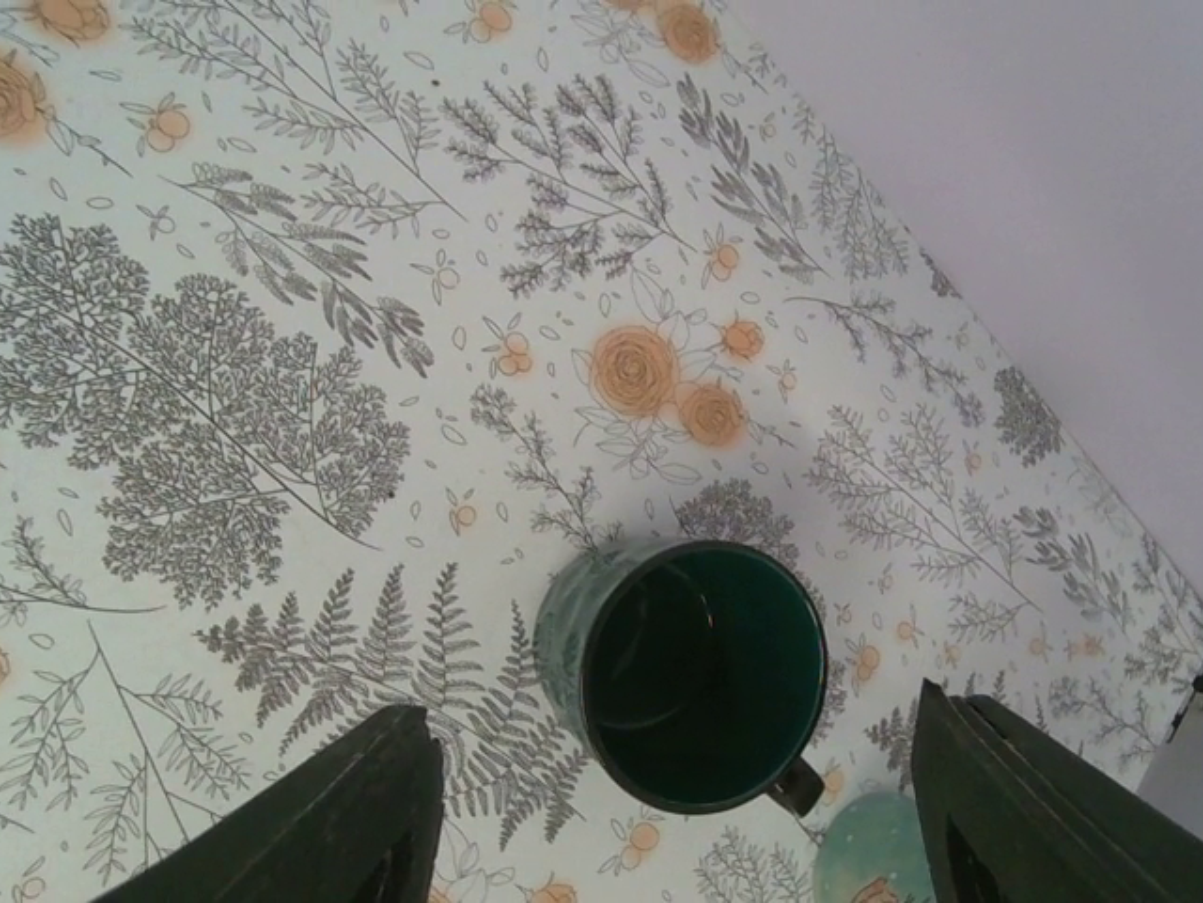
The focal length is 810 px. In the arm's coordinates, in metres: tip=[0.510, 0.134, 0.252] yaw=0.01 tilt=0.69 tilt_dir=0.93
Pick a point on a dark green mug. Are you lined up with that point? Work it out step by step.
Dark green mug: at (683, 657)
Spot straight below the gripper: (427, 598)
Error right in the picture ≈ 0.106 m
Error up in the picture ≈ -0.029 m
Picture right, in the arm's axes = (cos(yaw), sin(yaw)) = (cos(0.01), sin(0.01)) = (1.000, 0.010)
Picture up, in the arm's axes = (-sin(yaw), cos(yaw)) = (-0.010, 1.000)
Move = error right × picture right + error up × picture up = 0.106 × (1.000, 0.010) + (-0.029) × (-0.010, 1.000) = (0.106, -0.028) m
Goal = tip + move = (0.510, 0.134) + (0.106, -0.028) = (0.616, 0.106) m
Distance to move = √(0.106² + (-0.028)²) = 0.110 m
Lined up (within 0.02 m)? 0.110 ≥ 0.02, so no
